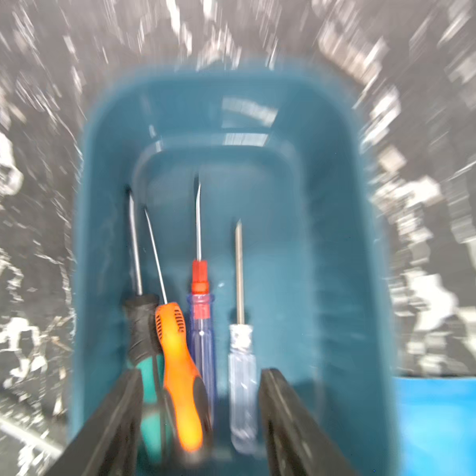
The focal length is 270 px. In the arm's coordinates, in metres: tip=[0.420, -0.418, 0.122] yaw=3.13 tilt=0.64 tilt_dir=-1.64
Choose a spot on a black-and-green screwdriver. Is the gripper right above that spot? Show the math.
Black-and-green screwdriver: at (140, 329)
Spot straight below the gripper: (196, 334)
Offset right in the picture ≈ -0.038 m
Offset up in the picture ≈ 0.006 m
Picture right, in the arm's axes = (cos(yaw), sin(yaw)) = (cos(3.13), sin(3.13)) = (-1.000, 0.012)
Picture up, in the arm's axes = (-sin(yaw), cos(yaw)) = (-0.012, -1.000)
Move = offset right · picture right + offset up · picture up = -0.038 · (-1.000, 0.012) + 0.006 · (-0.012, -1.000) = (0.038, -0.006) m
Target = tip + move = (0.420, -0.418) + (0.038, -0.006) = (0.458, -0.424) m
Distance to move = √(0.038² + (-0.006)²) = 0.038 m
Lined up (within 0.02 m)? 0.038 ≥ 0.02, so no
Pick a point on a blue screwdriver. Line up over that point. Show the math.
Blue screwdriver: at (202, 342)
Spot straight below the gripper: (196, 334)
Offset right in the picture ≈ 0.004 m
Offset up in the picture ≈ -0.005 m
Picture right, in the arm's axes = (cos(yaw), sin(yaw)) = (cos(3.13), sin(3.13)) = (-1.000, 0.012)
Picture up, in the arm's axes = (-sin(yaw), cos(yaw)) = (-0.012, -1.000)
Move = offset right · picture right + offset up · picture up = 0.004 · (-1.000, 0.012) + (-0.005) · (-0.012, -1.000) = (-0.004, 0.005) m
Target = tip + move = (0.420, -0.418) + (-0.004, 0.005) = (0.416, -0.413) m
Distance to move = √((-0.004)² + 0.005²) = 0.006 m
Lined up to begin with (within 0.02 m)? 0.006 < 0.02, so yes
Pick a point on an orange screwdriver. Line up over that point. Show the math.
Orange screwdriver: at (180, 371)
Spot straight below the gripper: (196, 334)
Offset right in the picture ≈ -0.011 m
Offset up in the picture ≈ -0.018 m
Picture right, in the arm's axes = (cos(yaw), sin(yaw)) = (cos(3.13), sin(3.13)) = (-1.000, 0.012)
Picture up, in the arm's axes = (-sin(yaw), cos(yaw)) = (-0.012, -1.000)
Move = offset right · picture right + offset up · picture up = -0.011 · (-1.000, 0.012) + (-0.018) · (-0.012, -1.000) = (0.011, 0.018) m
Target = tip + move = (0.420, -0.418) + (0.011, 0.018) = (0.431, -0.400) m
Distance to move = √(0.011² + 0.018²) = 0.021 m
Lined up to begin with (within 0.02 m)? 0.021 ≥ 0.02, so no
